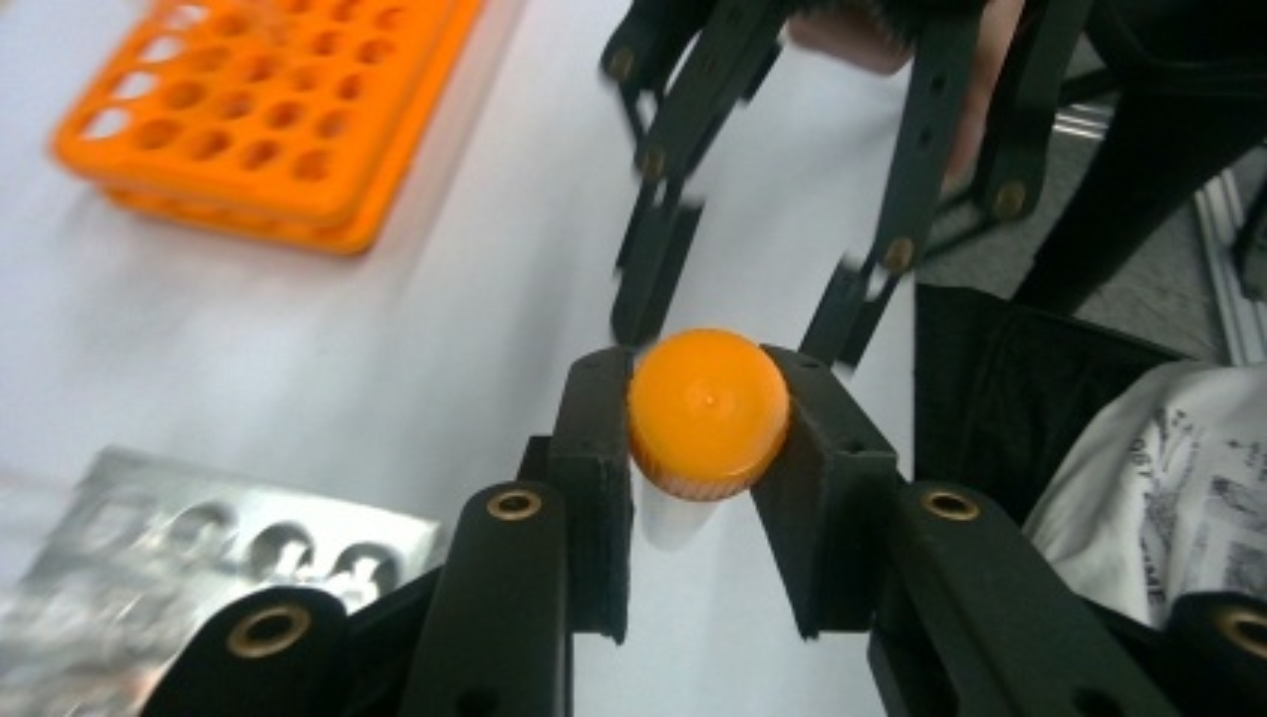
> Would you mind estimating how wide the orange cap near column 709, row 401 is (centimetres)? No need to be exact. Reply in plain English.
The estimated width of the orange cap near column 709, row 401 is 2 cm.
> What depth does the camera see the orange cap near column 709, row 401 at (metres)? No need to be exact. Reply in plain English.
Seen from the camera, the orange cap near column 709, row 401 lies at a depth of 0.09 m.
